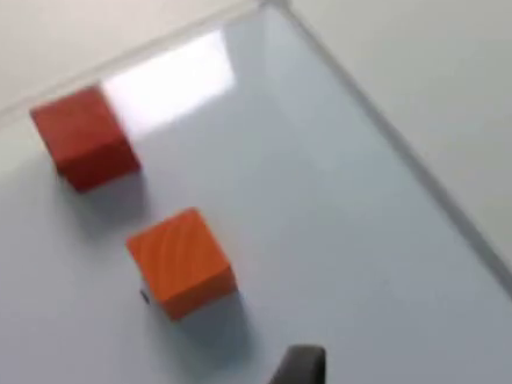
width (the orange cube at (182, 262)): 5 cm.
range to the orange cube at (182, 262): 42 cm.
